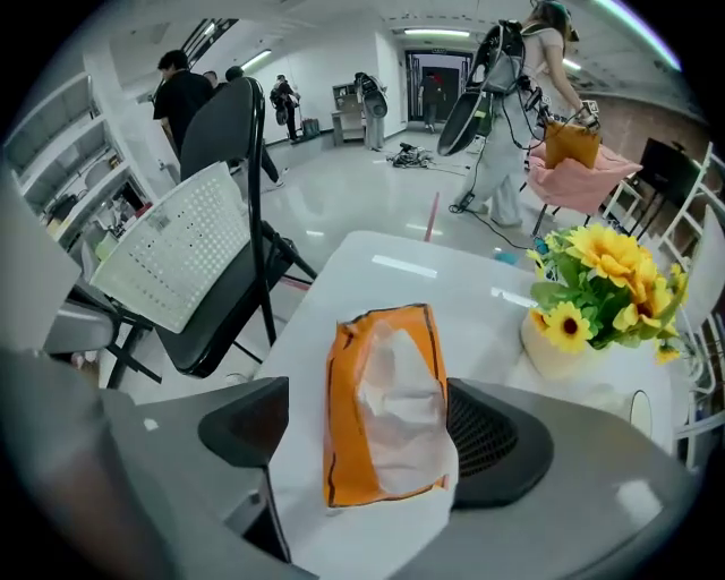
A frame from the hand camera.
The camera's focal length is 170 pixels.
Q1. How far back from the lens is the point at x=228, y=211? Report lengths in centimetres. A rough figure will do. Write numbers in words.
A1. thirty-one centimetres

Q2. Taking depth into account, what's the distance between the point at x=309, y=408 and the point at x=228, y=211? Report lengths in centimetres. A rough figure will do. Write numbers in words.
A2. forty-three centimetres

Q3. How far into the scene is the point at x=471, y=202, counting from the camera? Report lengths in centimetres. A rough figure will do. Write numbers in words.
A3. one hundred three centimetres

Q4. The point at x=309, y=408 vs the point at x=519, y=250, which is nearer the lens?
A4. the point at x=309, y=408

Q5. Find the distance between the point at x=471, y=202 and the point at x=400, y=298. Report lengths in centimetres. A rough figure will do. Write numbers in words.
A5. one hundred twenty-nine centimetres

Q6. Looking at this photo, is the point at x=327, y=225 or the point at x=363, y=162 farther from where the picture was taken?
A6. the point at x=363, y=162

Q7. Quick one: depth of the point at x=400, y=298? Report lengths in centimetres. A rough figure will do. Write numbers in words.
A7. twenty-three centimetres

